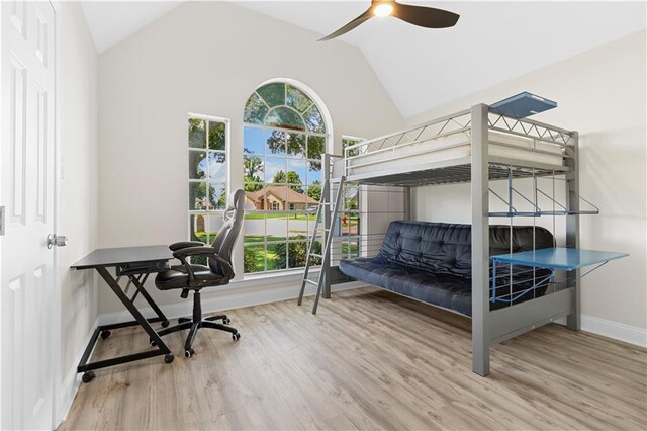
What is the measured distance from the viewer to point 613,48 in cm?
253

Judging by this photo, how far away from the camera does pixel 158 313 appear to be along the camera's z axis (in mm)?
2783

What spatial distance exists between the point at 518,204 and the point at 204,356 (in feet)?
10.7

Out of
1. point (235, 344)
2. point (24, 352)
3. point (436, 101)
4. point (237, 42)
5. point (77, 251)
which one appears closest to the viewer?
point (24, 352)

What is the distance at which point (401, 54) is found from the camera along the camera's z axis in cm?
388

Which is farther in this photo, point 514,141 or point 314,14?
point 314,14

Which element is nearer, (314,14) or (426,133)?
(314,14)

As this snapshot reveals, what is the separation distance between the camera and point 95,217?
105 inches

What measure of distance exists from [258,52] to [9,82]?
2.81m

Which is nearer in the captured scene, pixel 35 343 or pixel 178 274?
pixel 35 343

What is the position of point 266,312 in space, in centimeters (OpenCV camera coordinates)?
(-60, 101, 325)

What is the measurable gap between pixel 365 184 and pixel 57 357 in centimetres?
324

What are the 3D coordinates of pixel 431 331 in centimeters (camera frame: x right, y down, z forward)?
(95, 102, 273)

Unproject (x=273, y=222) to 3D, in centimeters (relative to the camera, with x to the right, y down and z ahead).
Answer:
(-61, 8, 376)

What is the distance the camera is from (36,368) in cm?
134

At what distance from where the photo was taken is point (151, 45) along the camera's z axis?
2967 millimetres

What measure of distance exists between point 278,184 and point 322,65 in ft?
5.39

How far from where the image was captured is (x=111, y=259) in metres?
2.12

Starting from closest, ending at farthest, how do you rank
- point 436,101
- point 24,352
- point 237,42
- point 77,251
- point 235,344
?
point 24,352 < point 77,251 < point 235,344 < point 237,42 < point 436,101

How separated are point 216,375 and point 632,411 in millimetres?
2349

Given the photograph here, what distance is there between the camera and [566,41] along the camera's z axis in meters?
2.71

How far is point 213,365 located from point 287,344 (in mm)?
576

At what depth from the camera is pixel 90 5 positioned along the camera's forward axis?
7.22 ft
